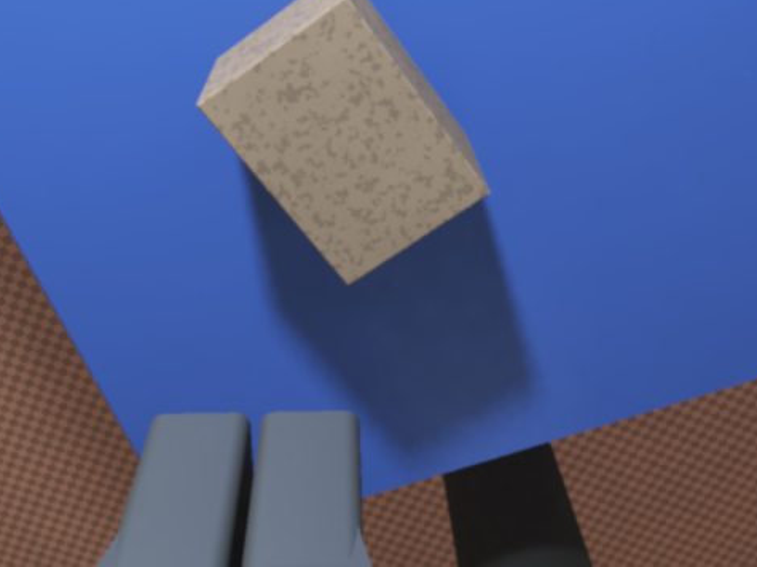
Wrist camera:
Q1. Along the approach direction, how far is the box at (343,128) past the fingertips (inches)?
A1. 9.1 inches along the approach axis.

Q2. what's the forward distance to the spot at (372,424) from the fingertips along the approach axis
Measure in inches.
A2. Roughly 11.8 inches ahead of the tips.

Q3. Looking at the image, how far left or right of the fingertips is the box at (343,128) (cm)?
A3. Estimate: 1.0 centimetres to the right.

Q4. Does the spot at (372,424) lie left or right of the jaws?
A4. Hmm, right.

